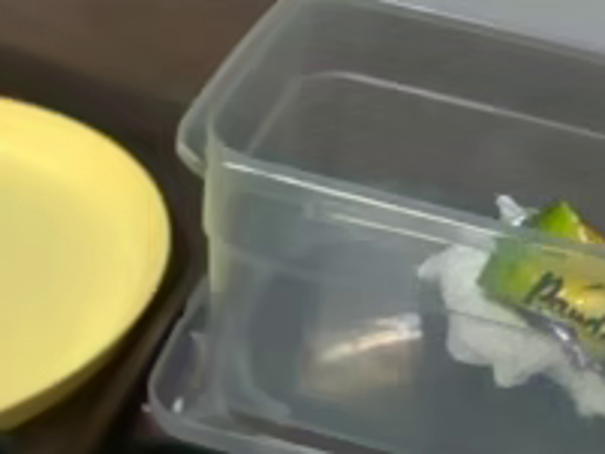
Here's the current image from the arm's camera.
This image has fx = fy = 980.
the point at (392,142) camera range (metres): 0.377
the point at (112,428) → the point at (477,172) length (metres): 0.161
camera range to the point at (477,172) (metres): 0.377
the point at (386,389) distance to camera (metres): 0.325
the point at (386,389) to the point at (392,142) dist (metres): 0.100
